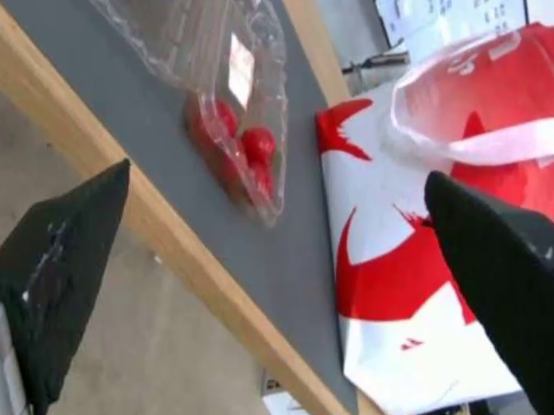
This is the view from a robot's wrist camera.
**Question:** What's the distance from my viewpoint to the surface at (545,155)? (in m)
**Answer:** 0.36 meters

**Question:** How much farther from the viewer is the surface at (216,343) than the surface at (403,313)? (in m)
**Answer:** 1.14 meters

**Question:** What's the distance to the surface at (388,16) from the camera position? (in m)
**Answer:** 3.64 meters

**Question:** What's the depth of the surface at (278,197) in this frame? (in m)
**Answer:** 0.29 meters

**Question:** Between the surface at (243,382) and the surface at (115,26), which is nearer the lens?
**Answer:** the surface at (115,26)

